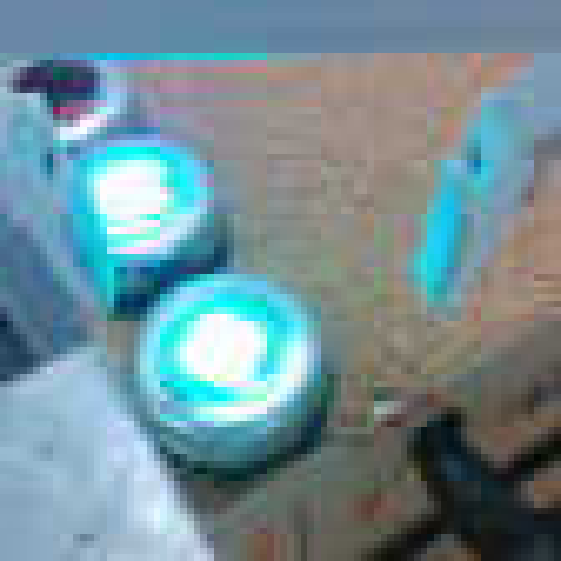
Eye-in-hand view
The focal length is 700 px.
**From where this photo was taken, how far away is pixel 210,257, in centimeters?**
~28.2 centimeters

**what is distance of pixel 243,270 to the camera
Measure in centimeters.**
~29.6 centimeters

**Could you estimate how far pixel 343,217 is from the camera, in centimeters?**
~30.9 centimeters

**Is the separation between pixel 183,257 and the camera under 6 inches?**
no

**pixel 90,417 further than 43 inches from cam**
no

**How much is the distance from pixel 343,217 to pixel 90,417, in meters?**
~0.520 meters

